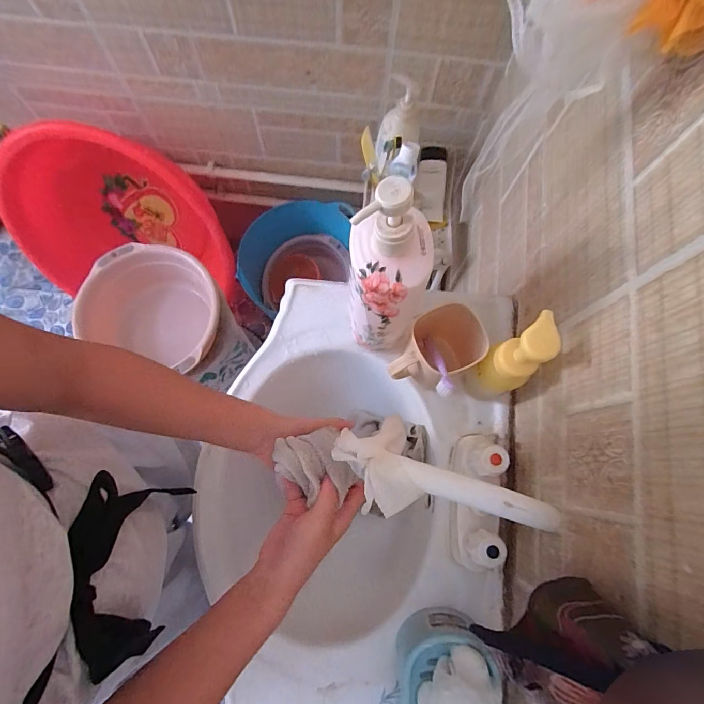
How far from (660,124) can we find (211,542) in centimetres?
64.0

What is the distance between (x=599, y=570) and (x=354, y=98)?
0.975 metres

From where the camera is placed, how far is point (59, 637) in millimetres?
258

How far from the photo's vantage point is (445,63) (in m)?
0.842

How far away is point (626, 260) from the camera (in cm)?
37.4

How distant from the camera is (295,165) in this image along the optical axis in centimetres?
111.4

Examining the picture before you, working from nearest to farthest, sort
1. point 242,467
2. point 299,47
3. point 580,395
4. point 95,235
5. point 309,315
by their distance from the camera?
point 580,395 < point 242,467 < point 309,315 < point 299,47 < point 95,235

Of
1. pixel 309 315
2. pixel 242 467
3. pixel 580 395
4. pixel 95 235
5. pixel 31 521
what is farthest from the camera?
pixel 95 235

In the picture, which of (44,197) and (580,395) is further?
(44,197)

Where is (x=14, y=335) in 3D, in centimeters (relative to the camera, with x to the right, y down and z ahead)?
(-25.1, -1.0, 27.6)

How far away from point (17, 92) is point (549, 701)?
147.7 centimetres

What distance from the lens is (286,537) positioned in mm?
326

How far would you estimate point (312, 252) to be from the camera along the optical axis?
130.1 centimetres

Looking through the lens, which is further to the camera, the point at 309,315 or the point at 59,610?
the point at 309,315

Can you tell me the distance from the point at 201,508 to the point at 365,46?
898mm

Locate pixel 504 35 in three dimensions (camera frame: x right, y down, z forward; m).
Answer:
(0.273, -0.567, 0.787)

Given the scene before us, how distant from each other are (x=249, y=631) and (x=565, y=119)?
2.276 feet

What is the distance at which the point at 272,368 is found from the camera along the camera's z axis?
1.832ft

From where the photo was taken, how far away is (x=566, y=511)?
0.386 metres

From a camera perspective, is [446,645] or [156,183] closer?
[446,645]

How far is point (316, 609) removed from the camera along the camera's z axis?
484 millimetres

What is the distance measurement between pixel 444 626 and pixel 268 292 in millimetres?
1116

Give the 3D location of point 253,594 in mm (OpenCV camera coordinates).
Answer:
(-88, 215, 314)
